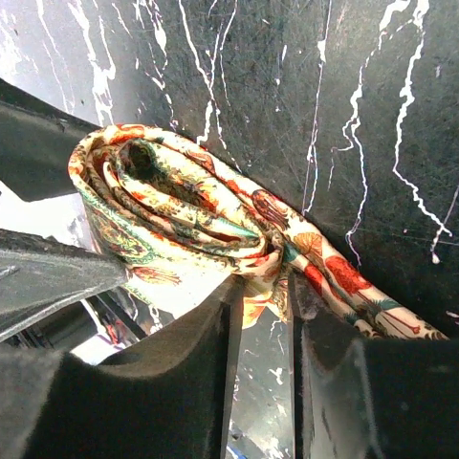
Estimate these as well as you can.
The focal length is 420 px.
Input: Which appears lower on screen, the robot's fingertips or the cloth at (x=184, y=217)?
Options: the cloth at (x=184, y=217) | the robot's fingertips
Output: the robot's fingertips
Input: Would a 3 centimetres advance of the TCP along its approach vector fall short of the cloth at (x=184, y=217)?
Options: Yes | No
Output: No
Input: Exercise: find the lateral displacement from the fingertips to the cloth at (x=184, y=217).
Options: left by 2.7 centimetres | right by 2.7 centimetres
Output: left by 2.7 centimetres
